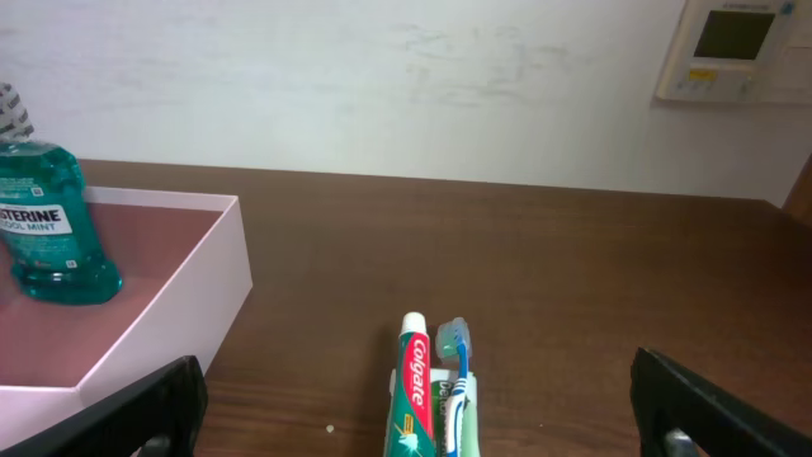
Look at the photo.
Q1. 61 millimetres forward along the gripper axis — would that still leave it short of the toothpaste tube located at (410,427)?
(1) No
(2) Yes
A1. 2

Q2. In the image, to point at the toothpaste tube located at (410,427), up or down for the end effector?
(1) down
(2) up
A2. 1

Q3. Q: lateral offset of the toothpaste tube located at (410,427) from the end effector's fingertips. Report lengths in millimetres. Roughly is fine.
A3. Right: 4 millimetres.

